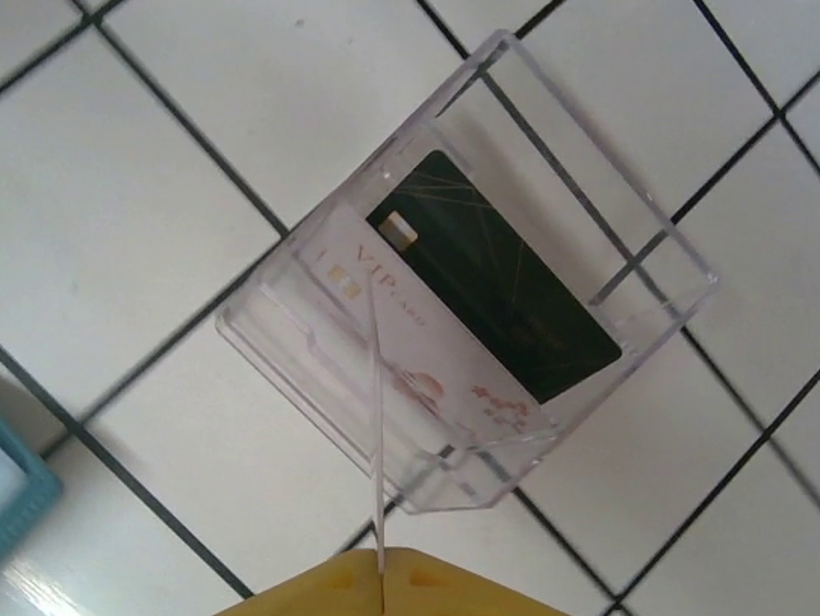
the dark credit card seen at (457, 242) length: 8.4 centimetres
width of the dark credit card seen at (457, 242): 3.0 centimetres
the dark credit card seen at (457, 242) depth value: 18.3 centimetres
